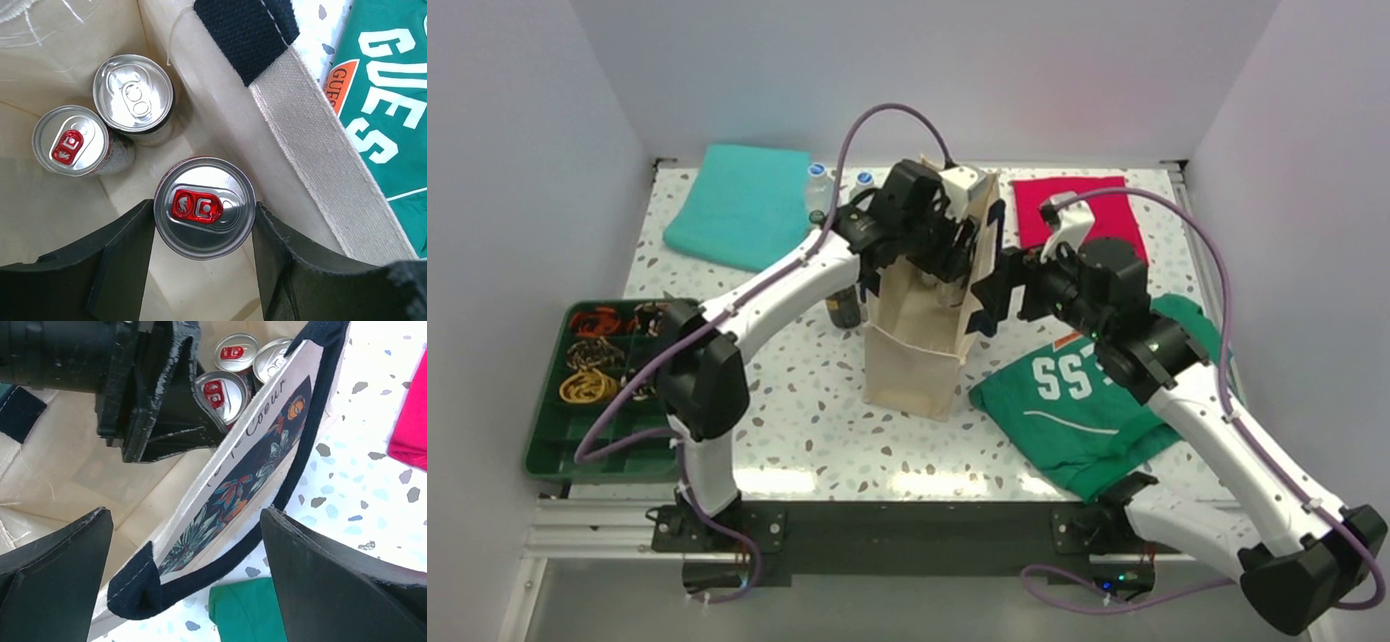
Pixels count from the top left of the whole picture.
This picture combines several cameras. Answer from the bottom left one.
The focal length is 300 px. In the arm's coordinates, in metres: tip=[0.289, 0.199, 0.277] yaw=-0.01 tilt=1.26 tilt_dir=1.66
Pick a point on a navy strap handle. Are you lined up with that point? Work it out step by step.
Navy strap handle: pixel (243, 550)
Spot straight below the gripper: (229, 547)
Offset right in the picture ≈ 0.011 m
Offset up in the picture ≈ -0.002 m
Picture right, in the arm's axes = (cos(yaw), sin(yaw)) = (cos(-0.01), sin(-0.01)) = (1.000, -0.010)
Picture up, in the arm's axes = (-sin(yaw), cos(yaw)) = (0.010, 1.000)
Move = offset right × picture right + offset up × picture up = 0.011 × (1.000, -0.010) + (-0.002) × (0.010, 1.000) = (0.011, -0.002) m
Target = tip + move = (0.289, 0.199) + (0.011, -0.002) = (0.300, 0.197) m
Length of the move = √(0.011² + (-0.002)²) = 0.011 m
Lined up (within 0.02 m)? 0.011 < 0.02, so yes
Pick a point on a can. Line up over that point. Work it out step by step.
Can: pixel (222, 393)
Spot straight below the gripper: (229, 547)
Offset right in the picture ≈ 0.012 m, after correcting for the viewing angle (in raw pixels, the point is left of the landing spot)
Offset up in the picture ≈ 0.109 m
Picture right, in the arm's axes = (cos(yaw), sin(yaw)) = (cos(-0.01), sin(-0.01)) = (1.000, -0.010)
Picture up, in the arm's axes = (-sin(yaw), cos(yaw)) = (0.010, 1.000)
Move = offset right × picture right + offset up × picture up = 0.012 × (1.000, -0.010) + 0.109 × (0.010, 1.000) = (0.013, 0.109) m
Target = tip + move = (0.289, 0.199) + (0.013, 0.109) = (0.302, 0.308) m
Length of the move = √(0.013² + 0.109²) = 0.110 m
Lined up before the move (within 0.02 m)? 0.110 ≥ 0.02, so no
